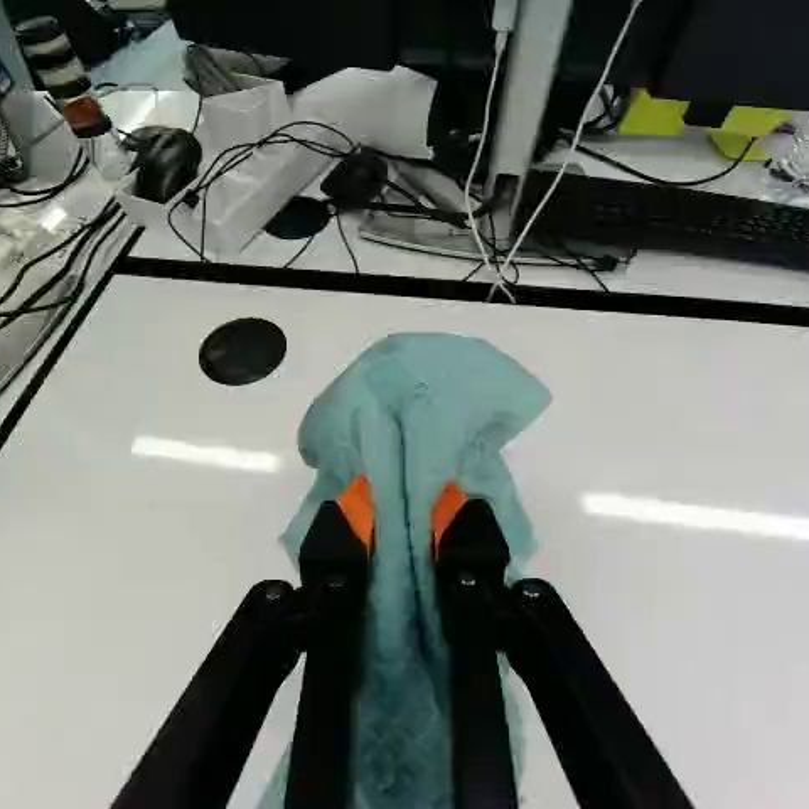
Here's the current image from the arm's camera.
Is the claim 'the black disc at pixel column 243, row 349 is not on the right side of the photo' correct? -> yes
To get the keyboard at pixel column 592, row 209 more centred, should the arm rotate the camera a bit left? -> no
